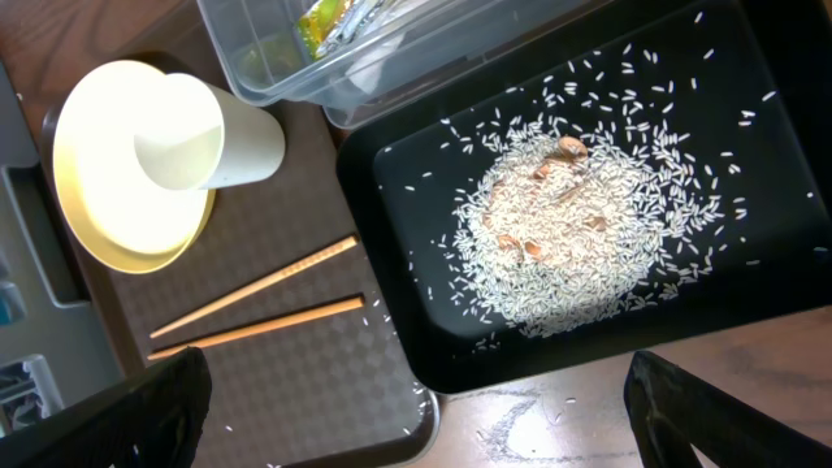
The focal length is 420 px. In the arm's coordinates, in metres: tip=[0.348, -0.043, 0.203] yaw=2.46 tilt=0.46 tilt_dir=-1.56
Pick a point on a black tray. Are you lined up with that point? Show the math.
Black tray: pixel (770, 38)
Spot straight below the gripper: (504, 259)
Offset right in the image: about 0.144 m
Offset up in the image: about 0.131 m
Image right, in the arm's axes = (cos(yaw), sin(yaw)) = (cos(2.46), sin(2.46)) = (-0.777, 0.630)
Image up, in the arm's axes = (-sin(yaw), cos(yaw)) = (-0.630, -0.777)
Move = offset right * image right + offset up * image up = 0.144 * (-0.777, 0.630) + 0.131 * (-0.630, -0.777) = (-0.194, -0.011) m
New position = tip + move = (0.348, -0.043) + (-0.194, -0.011) = (0.154, -0.054) m
Length of the move = sqrt((-0.194)^2 + (-0.011)^2) = 0.194 m
Lined up (within 0.02 m)? 0.194 >= 0.02, so no
